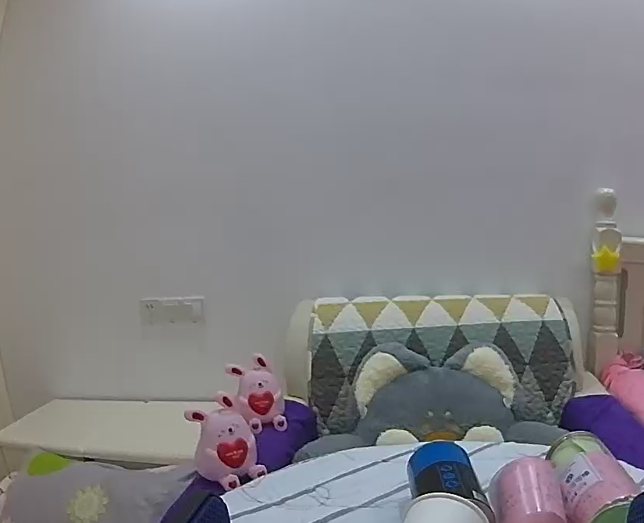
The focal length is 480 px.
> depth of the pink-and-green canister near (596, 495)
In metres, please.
0.298
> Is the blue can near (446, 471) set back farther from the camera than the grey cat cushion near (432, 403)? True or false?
false
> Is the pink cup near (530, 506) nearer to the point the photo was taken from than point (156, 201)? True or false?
true
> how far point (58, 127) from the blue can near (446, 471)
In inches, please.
69.2
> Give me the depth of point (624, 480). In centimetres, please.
30.3
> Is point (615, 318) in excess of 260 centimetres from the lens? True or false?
false
